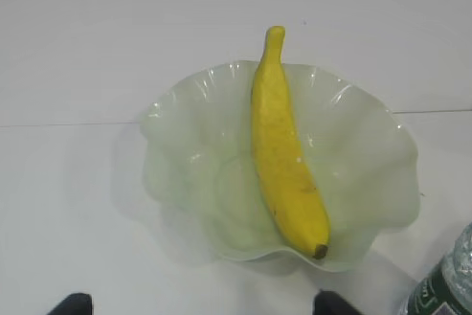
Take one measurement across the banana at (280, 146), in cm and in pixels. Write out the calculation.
Actual span: about 4.1 cm
Endpoints: (252, 153), (300, 142)
Apparent span = sqrt((300 - 252)^2 + (153 - 142)^2) = 49 px
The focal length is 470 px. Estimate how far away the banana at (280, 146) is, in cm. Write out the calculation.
Depth = focal length * actual span / apparent span = 470 * 4.1 / 49 = 39.3 cm
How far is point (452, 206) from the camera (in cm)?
41.2
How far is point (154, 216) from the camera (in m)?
0.389
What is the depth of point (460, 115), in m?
0.486
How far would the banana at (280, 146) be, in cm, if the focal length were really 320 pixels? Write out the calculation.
Depth = focal length * actual span / apparent span = 320 * 4.1 / 49 = 26.8 cm
